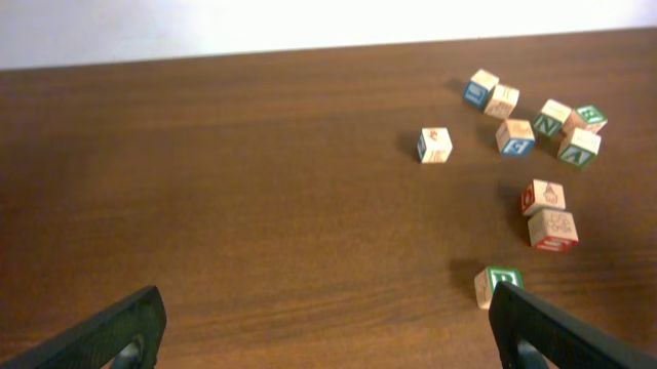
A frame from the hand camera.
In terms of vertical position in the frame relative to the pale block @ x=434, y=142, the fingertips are further down.
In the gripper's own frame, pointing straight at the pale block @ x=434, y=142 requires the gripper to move down.
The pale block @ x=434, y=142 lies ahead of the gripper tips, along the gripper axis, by 30 cm.
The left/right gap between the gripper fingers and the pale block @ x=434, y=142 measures 12 cm right.
